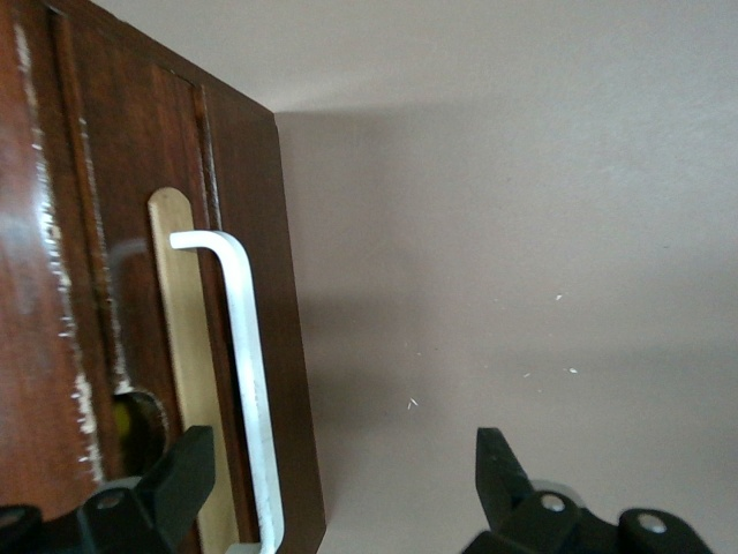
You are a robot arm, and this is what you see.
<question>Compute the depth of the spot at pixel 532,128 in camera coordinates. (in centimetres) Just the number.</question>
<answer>30.9</answer>
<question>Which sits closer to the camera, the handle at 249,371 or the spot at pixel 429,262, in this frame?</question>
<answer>handle at 249,371</answer>
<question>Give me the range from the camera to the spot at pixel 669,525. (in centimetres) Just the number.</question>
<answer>9.4</answer>
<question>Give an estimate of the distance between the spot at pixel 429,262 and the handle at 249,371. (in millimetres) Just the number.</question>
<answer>176</answer>
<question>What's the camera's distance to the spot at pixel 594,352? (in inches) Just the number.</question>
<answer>12.5</answer>
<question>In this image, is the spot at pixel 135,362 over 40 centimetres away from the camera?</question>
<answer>No.</answer>
